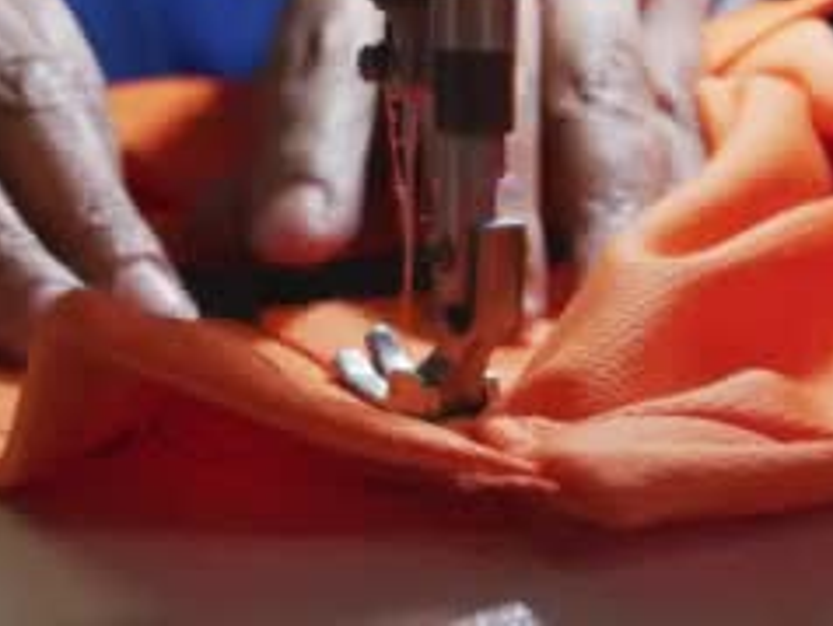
How far into the scene is the spot at pixel (705, 47), counting from the camera?
A: 31.3 in B: 71.1 in C: 107.1 in D: 47.1 in

A: 31.3 in

Is the spot at pixel (589, 187) more in the foreground than the spot at pixel (8, 470)?
A: No B: Yes

A: No

In this picture, how far from the camera is the presser foot?
A: 26.1 in B: 53.5 in

A: 26.1 in

At what distance from the camera does the spot at pixel (663, 295) appear?
A: 26.0 in B: 12.8 in

A: 26.0 in

